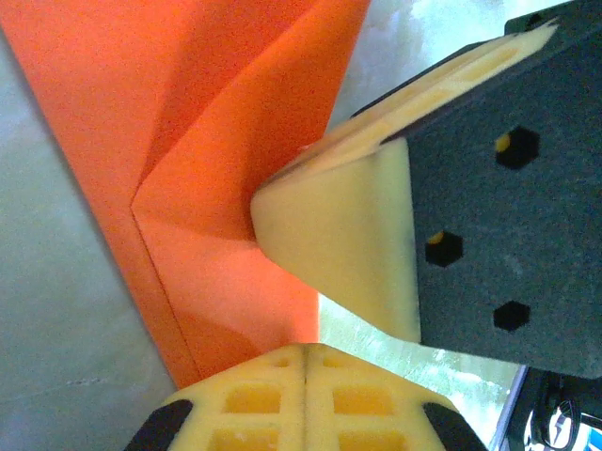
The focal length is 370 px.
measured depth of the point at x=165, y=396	73 millimetres
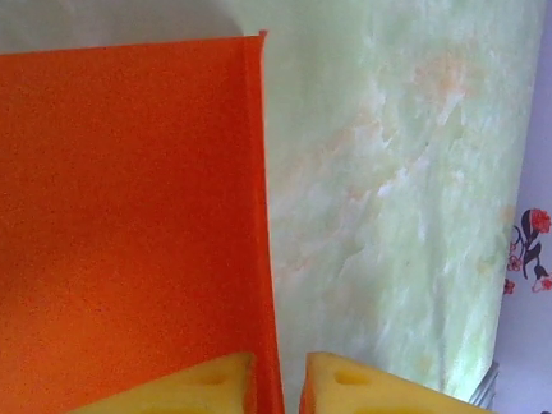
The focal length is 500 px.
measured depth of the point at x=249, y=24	150 millimetres
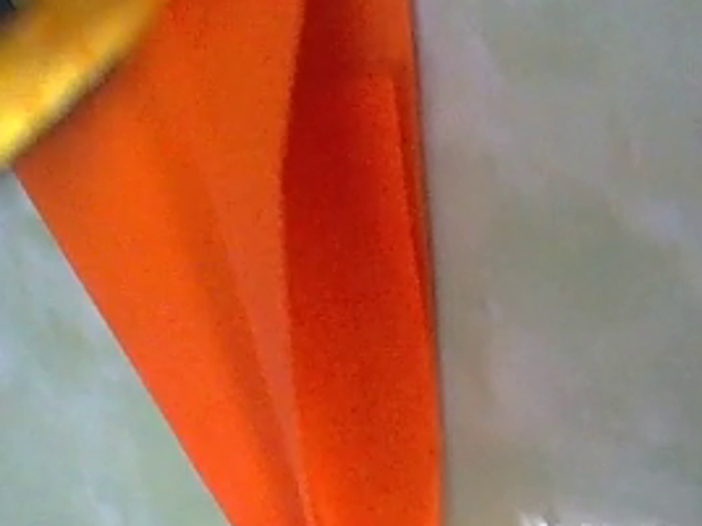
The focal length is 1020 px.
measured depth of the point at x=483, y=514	130 millimetres
